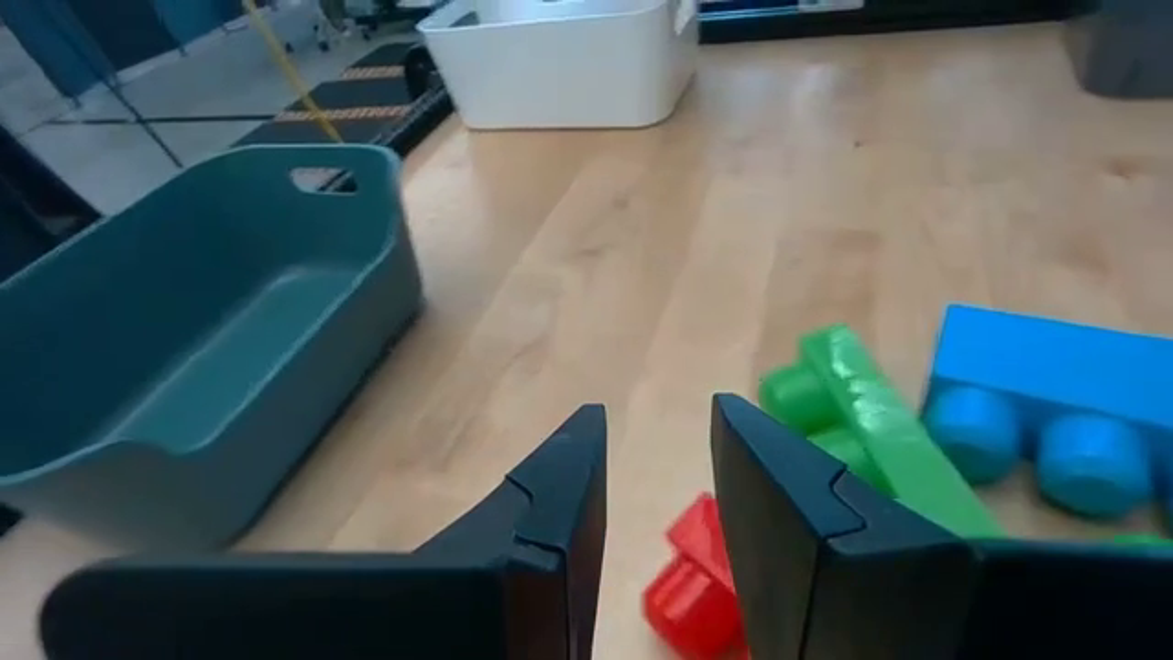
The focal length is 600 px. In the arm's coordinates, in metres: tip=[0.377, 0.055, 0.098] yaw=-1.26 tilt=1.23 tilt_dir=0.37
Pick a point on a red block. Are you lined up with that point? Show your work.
Red block: pixel (690, 596)
Going straight down, the gripper lands at: (677, 628)
Error right in the picture ≈ 0.005 m
Error up in the picture ≈ 0.008 m
Picture right, in the arm's axes = (cos(yaw), sin(yaw)) = (cos(-1.26), sin(-1.26)) = (0.306, -0.952)
Picture up, in the arm's axes = (-sin(yaw), cos(yaw)) = (0.952, 0.306)
Move = error right × picture right + error up × picture up = 0.005 × (0.306, -0.952) + 0.008 × (0.952, 0.306) = (0.009, -0.002) m
Goal = tip + move = (0.377, 0.055) + (0.009, -0.002) = (0.386, 0.053) m
Length of the move = √(0.009² + (-0.002)²) = 0.009 m
Lined up (within 0.02 m)? 0.009 < 0.02, so yes
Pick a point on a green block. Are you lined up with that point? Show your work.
Green block: pixel (829, 395)
Going straight down, the gripper lands at: (677, 628)
Error right in the picture ≈ 0.060 m
Error up in the picture ≈ 0.069 m
Picture right, in the arm's axes = (cos(yaw), sin(yaw)) = (cos(-1.26), sin(-1.26)) = (0.306, -0.952)
Picture up, in the arm's axes = (-sin(yaw), cos(yaw)) = (0.952, 0.306)
Move = error right × picture right + error up × picture up = 0.060 × (0.306, -0.952) + 0.069 × (0.952, 0.306) = (0.084, -0.036) m
Goal = tip + move = (0.377, 0.055) + (0.084, -0.036) = (0.461, 0.019) m
Length of the move = √(0.084² + (-0.036)²) = 0.091 m
Lined up (within 0.02 m)? 0.091 ≥ 0.02, so no
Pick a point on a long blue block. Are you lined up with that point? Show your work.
Long blue block: pixel (1049, 393)
Going straight down, the gripper lands at: (677, 628)
Error right in the picture ≈ 0.122 m
Error up in the picture ≈ 0.057 m
Picture right, in the arm's axes = (cos(yaw), sin(yaw)) = (cos(-1.26), sin(-1.26)) = (0.306, -0.952)
Picture up, in the arm's axes = (-sin(yaw), cos(yaw)) = (0.952, 0.306)
Move = error right × picture right + error up × picture up = 0.122 × (0.306, -0.952) + 0.057 × (0.952, 0.306) = (0.092, -0.099) m
Goal = tip + move = (0.377, 0.055) + (0.092, -0.099) = (0.469, -0.044) m
Length of the move = √(0.092² + (-0.099)²) = 0.135 m
Lined up (within 0.02 m)? 0.135 ≥ 0.02, so no
